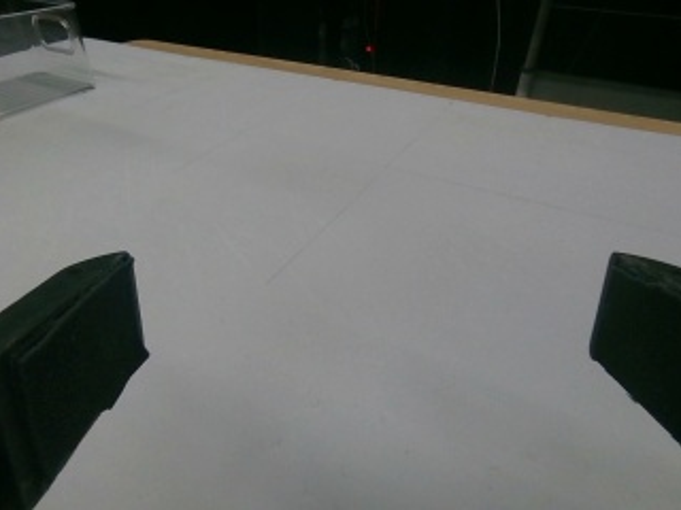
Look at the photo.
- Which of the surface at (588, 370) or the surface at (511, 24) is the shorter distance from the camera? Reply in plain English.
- Pretty sure it's the surface at (588, 370).
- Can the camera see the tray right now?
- yes
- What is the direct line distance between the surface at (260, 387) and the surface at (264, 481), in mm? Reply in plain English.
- Close to 35 mm.
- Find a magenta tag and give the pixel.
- This photo doesn't show any magenta tag.
